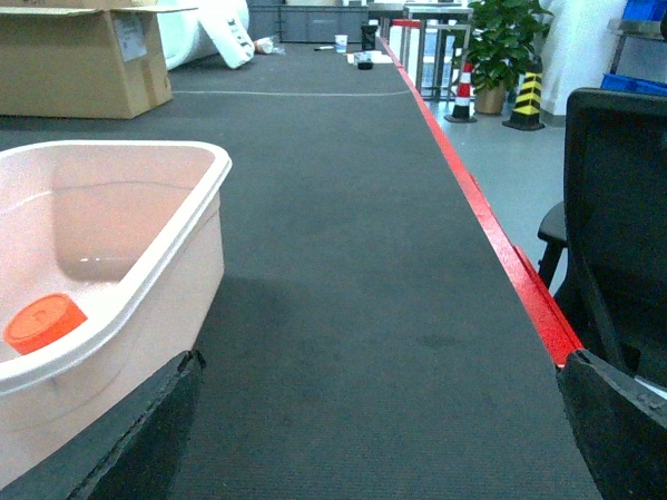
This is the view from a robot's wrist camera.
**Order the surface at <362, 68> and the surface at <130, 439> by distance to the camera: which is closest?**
the surface at <130, 439>

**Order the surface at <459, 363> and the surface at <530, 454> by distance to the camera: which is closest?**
the surface at <530, 454>

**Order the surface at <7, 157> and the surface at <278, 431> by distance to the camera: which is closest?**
the surface at <278, 431>

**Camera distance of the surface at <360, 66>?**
1962 mm

